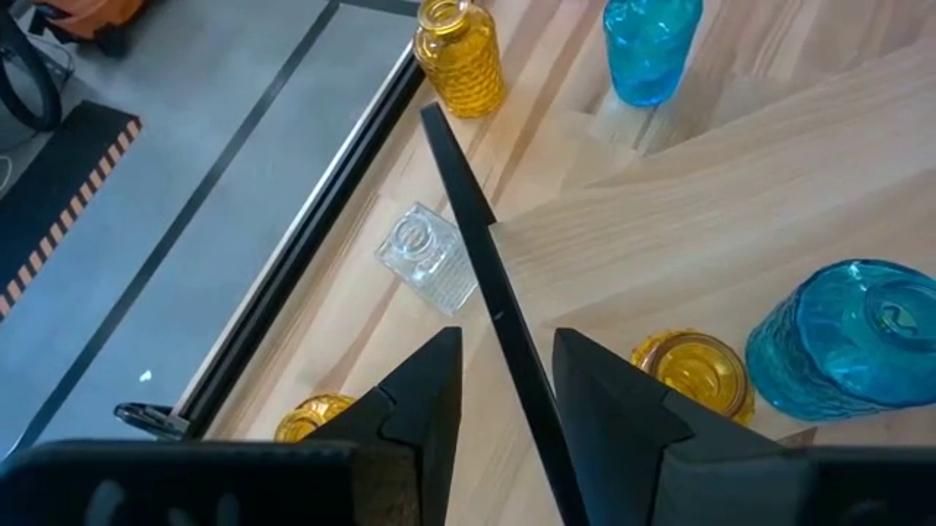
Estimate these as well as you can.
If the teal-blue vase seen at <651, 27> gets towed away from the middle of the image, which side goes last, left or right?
left
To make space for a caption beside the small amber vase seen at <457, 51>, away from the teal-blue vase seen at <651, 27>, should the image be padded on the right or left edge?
left
